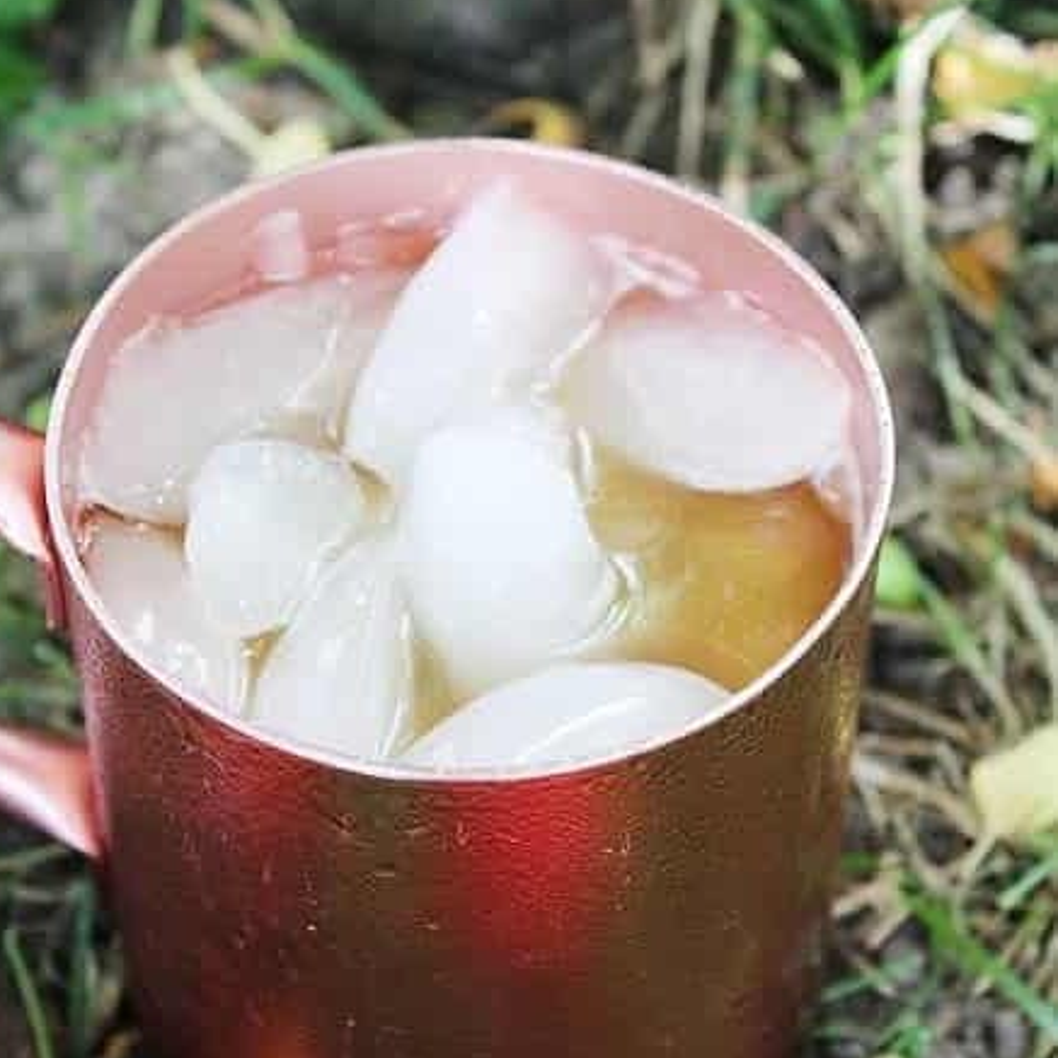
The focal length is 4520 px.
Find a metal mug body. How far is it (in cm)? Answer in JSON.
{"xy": [473, 897], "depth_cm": 45.2}
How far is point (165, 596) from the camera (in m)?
0.481
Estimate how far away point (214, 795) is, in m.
0.455
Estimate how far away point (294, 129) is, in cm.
64.0
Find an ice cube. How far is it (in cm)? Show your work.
Location: (567, 717)
Endpoints: (405, 754), (720, 686)
Size in the image = sqrt((720 - 405)**2 + (754 - 686)**2) = 322 px
Physical size ~ 3.3 cm
Depth = focal length * physical size / size in the image = 4520 * 3.3 / 322 = 46.3 cm
